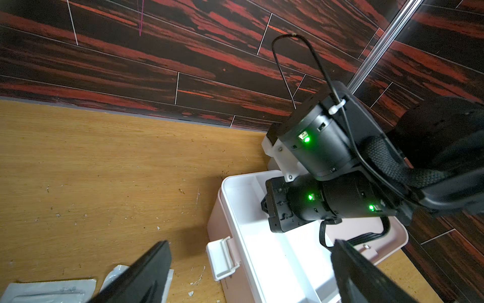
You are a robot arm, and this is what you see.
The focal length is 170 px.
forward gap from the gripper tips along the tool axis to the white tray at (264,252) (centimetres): 10.2
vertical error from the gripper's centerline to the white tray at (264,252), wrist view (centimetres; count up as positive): -14.9
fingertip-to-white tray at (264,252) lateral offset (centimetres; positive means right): +2.4
